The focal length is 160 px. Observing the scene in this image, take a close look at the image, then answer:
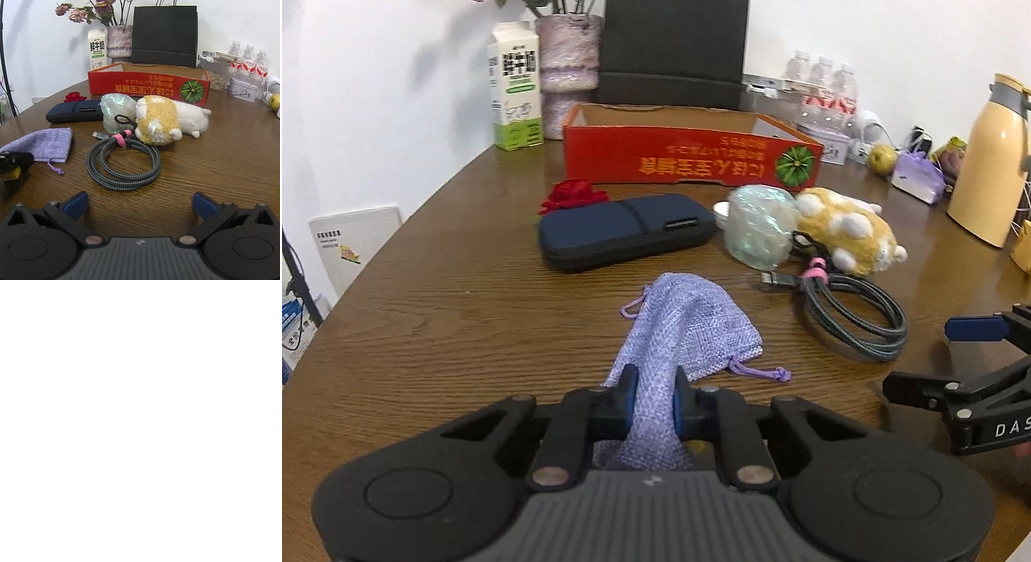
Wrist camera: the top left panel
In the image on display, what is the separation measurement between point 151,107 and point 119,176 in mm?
89

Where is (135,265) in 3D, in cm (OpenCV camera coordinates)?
(-0.2, 4.0, 3.9)

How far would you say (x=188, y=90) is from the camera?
357mm

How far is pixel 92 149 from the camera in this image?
7.67 inches

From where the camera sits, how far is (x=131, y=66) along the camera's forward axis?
0.585 metres

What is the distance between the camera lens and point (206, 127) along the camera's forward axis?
0.244 m

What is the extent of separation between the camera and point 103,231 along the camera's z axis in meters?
0.124

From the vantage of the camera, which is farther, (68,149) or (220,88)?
(220,88)

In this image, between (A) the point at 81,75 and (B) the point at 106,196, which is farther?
(A) the point at 81,75

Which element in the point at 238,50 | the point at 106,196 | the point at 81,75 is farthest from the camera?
the point at 81,75

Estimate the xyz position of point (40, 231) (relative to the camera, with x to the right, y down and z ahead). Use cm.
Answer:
(-4.3, 3.7, 5.0)

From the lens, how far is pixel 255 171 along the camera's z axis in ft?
0.606

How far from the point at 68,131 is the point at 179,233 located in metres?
0.209

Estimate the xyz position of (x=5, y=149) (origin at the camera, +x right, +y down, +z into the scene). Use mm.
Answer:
(-186, 7, 163)

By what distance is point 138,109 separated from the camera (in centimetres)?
19.6

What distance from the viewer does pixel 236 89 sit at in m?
0.481

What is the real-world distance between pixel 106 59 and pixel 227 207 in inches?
29.40

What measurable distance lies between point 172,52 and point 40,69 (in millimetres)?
949

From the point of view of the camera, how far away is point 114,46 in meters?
0.571

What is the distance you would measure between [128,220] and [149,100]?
6.45 inches

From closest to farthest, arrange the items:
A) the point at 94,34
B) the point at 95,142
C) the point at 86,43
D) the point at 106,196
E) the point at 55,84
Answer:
the point at 106,196 → the point at 95,142 → the point at 94,34 → the point at 86,43 → the point at 55,84

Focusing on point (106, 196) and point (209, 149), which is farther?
point (209, 149)

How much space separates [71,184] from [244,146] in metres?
0.276
